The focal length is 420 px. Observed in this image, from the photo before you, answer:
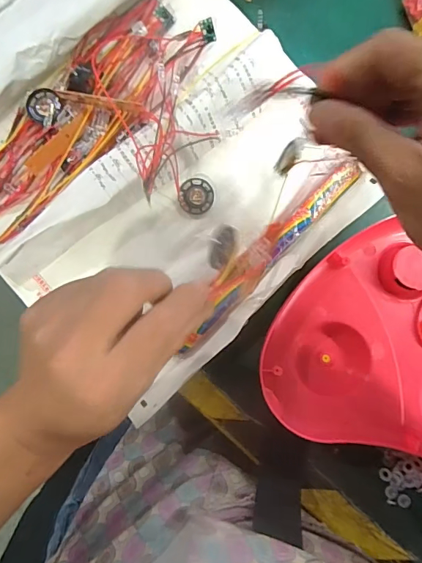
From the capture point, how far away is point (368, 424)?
0.306 metres

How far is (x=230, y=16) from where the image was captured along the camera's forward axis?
35.4 centimetres

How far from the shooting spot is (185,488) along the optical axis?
328 millimetres

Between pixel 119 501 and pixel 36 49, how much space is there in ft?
1.210

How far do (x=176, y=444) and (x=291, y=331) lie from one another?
0.546ft

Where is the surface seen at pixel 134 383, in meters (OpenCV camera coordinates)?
(-0.038, 0.050, 0.209)

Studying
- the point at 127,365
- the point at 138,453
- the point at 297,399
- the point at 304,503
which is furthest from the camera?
the point at 138,453

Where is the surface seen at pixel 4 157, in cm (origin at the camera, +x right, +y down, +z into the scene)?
(-16.7, -10.0, 34.3)

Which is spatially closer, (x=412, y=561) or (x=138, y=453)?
(x=412, y=561)

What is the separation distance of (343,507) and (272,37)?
14.34 inches

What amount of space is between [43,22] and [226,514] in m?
0.386

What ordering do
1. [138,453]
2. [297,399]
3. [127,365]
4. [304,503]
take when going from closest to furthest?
[127,365]
[297,399]
[304,503]
[138,453]

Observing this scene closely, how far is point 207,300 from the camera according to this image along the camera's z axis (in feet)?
0.793

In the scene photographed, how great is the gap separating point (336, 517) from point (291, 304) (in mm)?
174

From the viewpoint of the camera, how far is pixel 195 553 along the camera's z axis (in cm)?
21.4

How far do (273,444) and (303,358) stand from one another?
73mm

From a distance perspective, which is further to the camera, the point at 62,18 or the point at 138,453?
the point at 138,453

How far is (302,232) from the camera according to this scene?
34.6 cm

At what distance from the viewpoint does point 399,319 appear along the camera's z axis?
0.323m

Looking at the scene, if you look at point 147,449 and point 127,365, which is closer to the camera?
point 127,365

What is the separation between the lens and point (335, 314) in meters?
0.320

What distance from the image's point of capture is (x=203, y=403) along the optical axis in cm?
34.2

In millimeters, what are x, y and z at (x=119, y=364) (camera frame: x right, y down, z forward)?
(-44, 40, 205)
